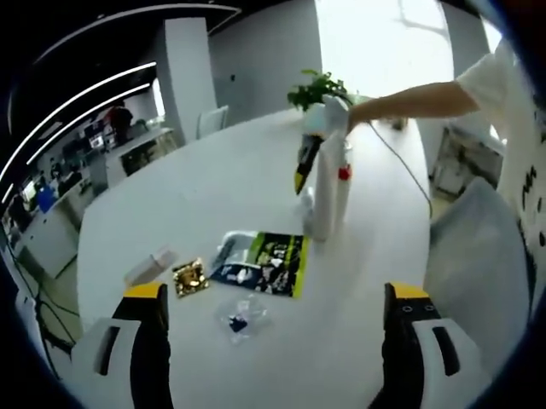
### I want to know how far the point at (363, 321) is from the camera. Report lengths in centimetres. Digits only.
18.7

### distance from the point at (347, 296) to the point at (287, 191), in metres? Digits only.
0.288

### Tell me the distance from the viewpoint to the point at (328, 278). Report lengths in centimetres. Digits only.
25.2

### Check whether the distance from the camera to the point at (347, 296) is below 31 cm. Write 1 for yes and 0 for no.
1

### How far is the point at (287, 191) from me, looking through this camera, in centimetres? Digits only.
44.7

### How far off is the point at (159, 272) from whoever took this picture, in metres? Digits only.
0.272

